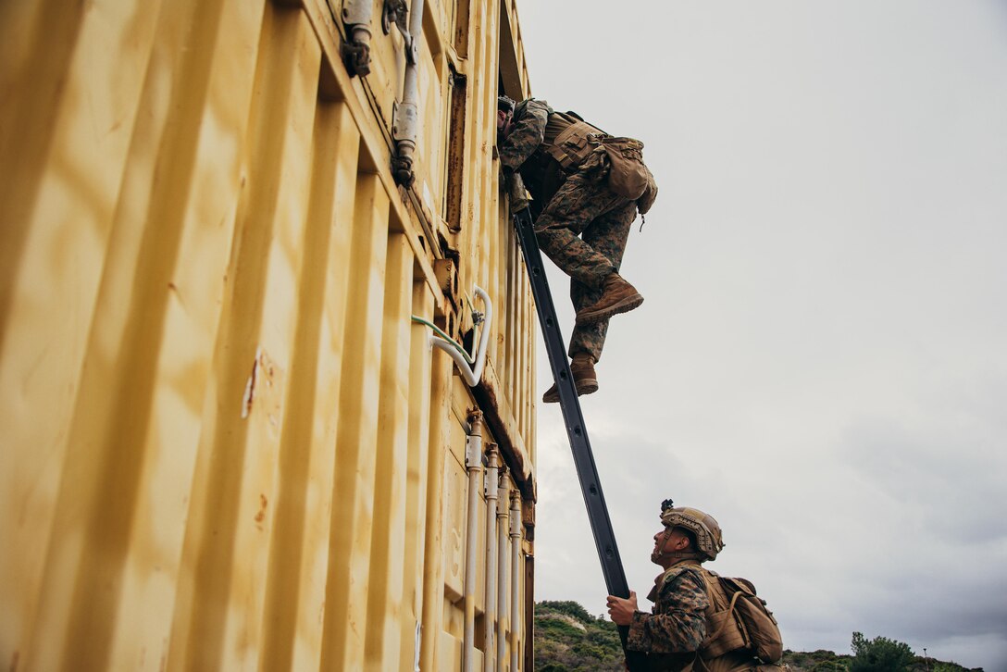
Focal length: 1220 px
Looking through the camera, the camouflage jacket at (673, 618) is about 4.62 m away.
